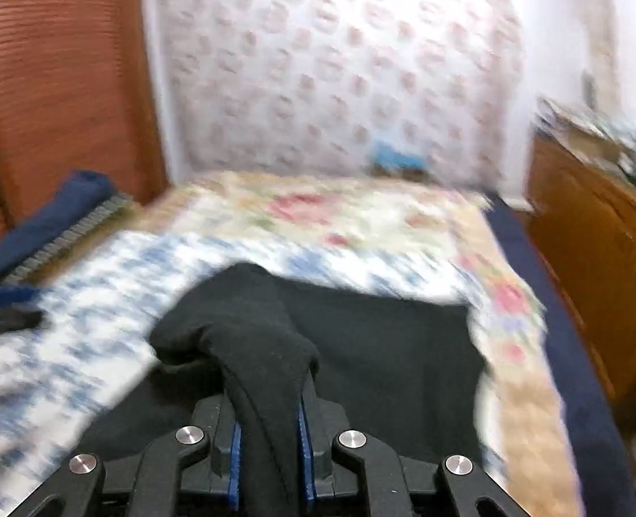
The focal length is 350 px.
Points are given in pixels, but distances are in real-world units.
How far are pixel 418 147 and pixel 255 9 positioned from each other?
131.0 centimetres

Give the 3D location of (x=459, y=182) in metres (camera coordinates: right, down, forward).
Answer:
(0.894, -0.475, 2.048)

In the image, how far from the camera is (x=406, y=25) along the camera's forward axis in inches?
65.73

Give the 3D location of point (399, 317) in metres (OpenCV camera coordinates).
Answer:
(0.073, 0.052, 0.307)

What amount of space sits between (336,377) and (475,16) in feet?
7.103

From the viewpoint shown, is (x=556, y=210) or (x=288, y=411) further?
(x=556, y=210)

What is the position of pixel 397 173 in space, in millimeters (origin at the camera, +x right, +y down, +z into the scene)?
(455, -478, 1917)

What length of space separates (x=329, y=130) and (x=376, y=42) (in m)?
0.638

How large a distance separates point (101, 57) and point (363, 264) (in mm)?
1283

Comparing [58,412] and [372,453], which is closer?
[372,453]

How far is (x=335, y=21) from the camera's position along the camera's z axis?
1.735m

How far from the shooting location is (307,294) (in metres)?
0.342

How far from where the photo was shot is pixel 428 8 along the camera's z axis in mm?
1577

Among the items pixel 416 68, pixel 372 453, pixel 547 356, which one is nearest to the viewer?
pixel 372 453

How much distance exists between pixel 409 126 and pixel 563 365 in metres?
1.705

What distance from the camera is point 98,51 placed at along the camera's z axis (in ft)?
3.165

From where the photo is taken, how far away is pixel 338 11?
66.87 inches

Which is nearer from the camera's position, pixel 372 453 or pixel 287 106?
pixel 372 453

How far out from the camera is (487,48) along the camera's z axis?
5.252ft

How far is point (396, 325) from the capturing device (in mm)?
298

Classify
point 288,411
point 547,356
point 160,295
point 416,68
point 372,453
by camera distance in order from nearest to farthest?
point 372,453, point 288,411, point 160,295, point 547,356, point 416,68

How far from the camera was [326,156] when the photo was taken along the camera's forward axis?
2.163m

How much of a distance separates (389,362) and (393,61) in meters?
2.018
